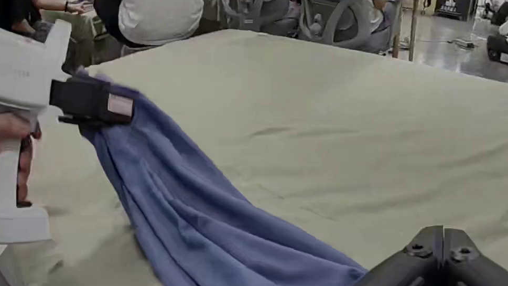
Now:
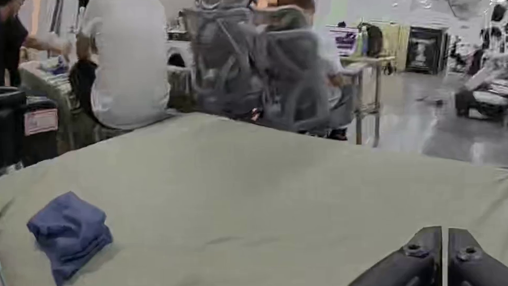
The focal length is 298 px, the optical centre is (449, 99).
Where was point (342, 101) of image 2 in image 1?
[382, 25]
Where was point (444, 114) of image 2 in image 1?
[475, 56]
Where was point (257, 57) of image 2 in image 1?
out of view
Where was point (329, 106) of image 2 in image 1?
[370, 29]
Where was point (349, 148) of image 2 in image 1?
[397, 63]
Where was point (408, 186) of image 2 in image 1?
[464, 97]
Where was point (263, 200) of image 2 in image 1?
[313, 99]
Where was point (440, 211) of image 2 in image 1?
[502, 121]
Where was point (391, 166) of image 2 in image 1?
[444, 81]
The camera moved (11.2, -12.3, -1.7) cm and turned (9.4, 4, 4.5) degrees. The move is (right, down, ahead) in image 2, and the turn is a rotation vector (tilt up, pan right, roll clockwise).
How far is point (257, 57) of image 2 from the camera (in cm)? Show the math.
In image 1: out of view, so can't triangulate
Estimated depth ≈ 136.1 cm
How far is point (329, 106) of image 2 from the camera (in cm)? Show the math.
In image 1: (370, 29)
Lens distortion: too large to triangulate
Estimated depth ≈ 156.2 cm
